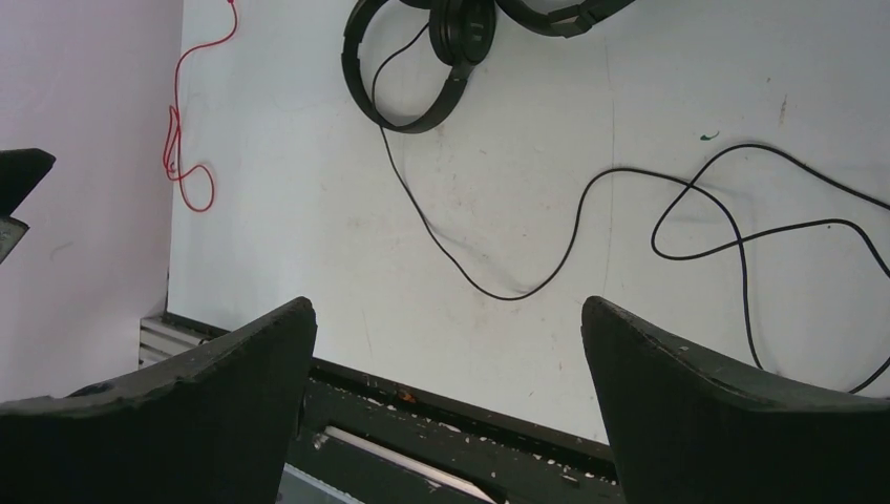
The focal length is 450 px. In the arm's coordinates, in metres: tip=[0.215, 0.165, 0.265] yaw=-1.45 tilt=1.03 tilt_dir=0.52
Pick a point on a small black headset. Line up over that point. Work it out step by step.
Small black headset: at (459, 39)
Spot straight below the gripper: (622, 279)
Gap right in the picture ≈ -0.116 m
Gap up in the picture ≈ 0.205 m
Picture right, in the arm's axes = (cos(yaw), sin(yaw)) = (cos(-1.45), sin(-1.45)) = (0.121, -0.993)
Picture up, in the arm's axes = (-sin(yaw), cos(yaw)) = (0.993, 0.121)
Move = gap right * picture right + gap up * picture up = -0.116 * (0.121, -0.993) + 0.205 * (0.993, 0.121) = (0.190, 0.140) m
New position = tip + move = (0.215, 0.165) + (0.190, 0.140) = (0.405, 0.305) m
Length of the move = sqrt(0.190^2 + 0.140^2) = 0.236 m
Already lined up (within 0.02 m)? 0.236 >= 0.02, so no
